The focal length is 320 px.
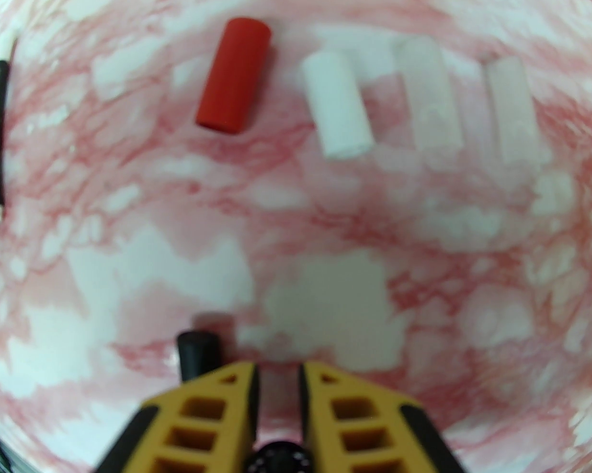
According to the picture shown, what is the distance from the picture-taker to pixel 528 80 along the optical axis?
0.084m

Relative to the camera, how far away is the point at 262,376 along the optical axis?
103 mm

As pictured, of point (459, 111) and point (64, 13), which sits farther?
point (64, 13)

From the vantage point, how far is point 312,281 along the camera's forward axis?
99mm

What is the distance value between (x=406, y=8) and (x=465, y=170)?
0.209 ft

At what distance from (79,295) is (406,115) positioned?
5.72 inches

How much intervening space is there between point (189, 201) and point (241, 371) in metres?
0.057

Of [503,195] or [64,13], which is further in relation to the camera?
[64,13]

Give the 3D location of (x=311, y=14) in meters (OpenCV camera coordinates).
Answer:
(0.007, -0.080, 0.094)

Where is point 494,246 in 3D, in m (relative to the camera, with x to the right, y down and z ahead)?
(0.066, 0.004, 0.090)

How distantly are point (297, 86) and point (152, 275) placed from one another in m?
0.082

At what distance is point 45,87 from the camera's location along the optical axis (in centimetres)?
11.2

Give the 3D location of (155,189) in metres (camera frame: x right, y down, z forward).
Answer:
(-0.049, -0.016, 0.104)

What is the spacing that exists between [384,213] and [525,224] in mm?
53

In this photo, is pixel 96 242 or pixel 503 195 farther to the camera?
pixel 96 242

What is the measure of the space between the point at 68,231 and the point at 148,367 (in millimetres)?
67

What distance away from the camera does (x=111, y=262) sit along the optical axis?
0.108 meters

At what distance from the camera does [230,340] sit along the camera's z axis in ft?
0.339

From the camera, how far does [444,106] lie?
0.086m

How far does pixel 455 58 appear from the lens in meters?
0.088

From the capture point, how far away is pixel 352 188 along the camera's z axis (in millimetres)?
96
